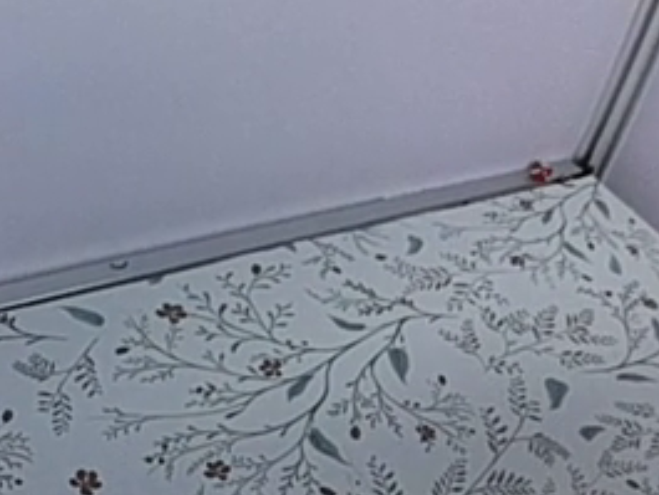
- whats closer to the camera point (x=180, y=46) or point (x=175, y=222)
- Looking at point (x=180, y=46) and point (x=175, y=222), what sits nearer the lens is point (x=180, y=46).
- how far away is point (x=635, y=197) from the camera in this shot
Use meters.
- Seen from the camera, point (x=635, y=197) lies at a depth of 0.889 metres.
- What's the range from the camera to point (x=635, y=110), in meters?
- From the viewpoint of this photo, point (x=635, y=110) is 0.864 metres away.
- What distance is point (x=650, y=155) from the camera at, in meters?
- The z-distance from the camera to point (x=650, y=155) is 0.862 metres.
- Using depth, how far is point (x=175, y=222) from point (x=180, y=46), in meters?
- Point (x=175, y=222) and point (x=180, y=46) sit about 0.147 metres from each other.
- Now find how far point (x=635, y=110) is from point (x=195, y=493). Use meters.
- The actual distance between point (x=195, y=493) and point (x=635, y=110) is close to 0.644 metres.
